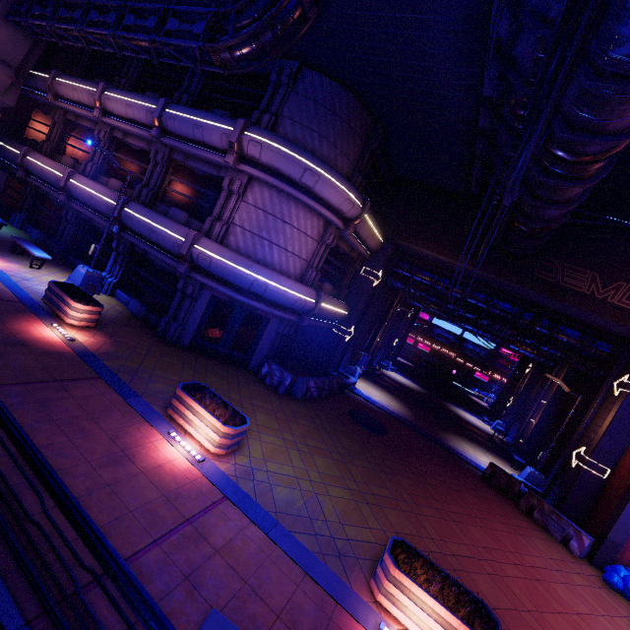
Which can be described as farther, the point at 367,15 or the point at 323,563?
the point at 367,15

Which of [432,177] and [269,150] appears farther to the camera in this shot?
[432,177]

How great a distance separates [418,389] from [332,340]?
55.3 ft

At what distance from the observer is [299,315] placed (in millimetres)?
14711

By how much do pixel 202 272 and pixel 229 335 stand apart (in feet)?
10.2

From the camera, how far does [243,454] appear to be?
27.8 feet

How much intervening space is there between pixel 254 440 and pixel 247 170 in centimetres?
981

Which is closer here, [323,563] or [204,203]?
[323,563]

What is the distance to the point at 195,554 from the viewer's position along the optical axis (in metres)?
5.29

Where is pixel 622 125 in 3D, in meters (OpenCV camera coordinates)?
(6.41, -3.95, 6.57)

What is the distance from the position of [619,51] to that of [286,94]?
1051cm

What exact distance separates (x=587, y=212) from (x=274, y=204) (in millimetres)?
13526

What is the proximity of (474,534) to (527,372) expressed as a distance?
26709 millimetres

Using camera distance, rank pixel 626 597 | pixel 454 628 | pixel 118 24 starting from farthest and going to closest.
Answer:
pixel 118 24
pixel 626 597
pixel 454 628

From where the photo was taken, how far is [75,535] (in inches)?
186

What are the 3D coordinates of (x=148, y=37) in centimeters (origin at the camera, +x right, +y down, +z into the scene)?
(-578, -960, 1091)

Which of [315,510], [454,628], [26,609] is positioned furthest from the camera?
[315,510]

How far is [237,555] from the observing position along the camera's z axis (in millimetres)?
5629

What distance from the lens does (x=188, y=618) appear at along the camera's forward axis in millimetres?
4391

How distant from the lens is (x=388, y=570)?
604 cm

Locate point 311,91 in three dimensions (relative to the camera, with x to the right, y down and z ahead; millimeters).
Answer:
(-136, -8826, 12414)

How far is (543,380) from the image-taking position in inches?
1098

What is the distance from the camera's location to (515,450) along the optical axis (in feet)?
71.1
